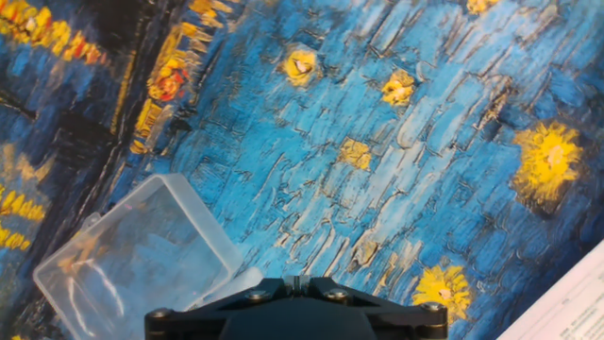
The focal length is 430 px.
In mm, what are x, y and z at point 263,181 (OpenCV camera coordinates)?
(-30, 12, 314)

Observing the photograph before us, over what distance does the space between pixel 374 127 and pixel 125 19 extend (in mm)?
191

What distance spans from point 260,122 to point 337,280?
5.18 inches

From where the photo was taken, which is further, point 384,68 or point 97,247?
point 97,247

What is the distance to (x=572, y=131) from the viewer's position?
29.7cm

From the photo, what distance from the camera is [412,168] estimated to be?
307 millimetres

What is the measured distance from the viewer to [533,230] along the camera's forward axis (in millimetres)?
310

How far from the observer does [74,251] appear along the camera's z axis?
0.33 meters

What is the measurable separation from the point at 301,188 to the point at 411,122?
9.2cm

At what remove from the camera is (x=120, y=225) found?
12.81 inches

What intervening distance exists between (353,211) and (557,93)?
0.16 metres

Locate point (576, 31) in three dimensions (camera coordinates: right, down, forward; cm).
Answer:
(18.1, -9.0, 28.5)

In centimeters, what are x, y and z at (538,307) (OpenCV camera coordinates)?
(16.7, 10.1, 30.6)

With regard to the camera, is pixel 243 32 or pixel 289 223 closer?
pixel 243 32

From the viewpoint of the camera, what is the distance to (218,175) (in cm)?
31.5

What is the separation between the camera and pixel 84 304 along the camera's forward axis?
337 mm

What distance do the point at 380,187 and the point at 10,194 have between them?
27.9 cm

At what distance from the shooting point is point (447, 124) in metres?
0.30

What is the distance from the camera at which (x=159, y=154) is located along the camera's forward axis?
0.32 metres

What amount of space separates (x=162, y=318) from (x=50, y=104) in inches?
10.46

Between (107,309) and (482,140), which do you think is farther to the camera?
(107,309)
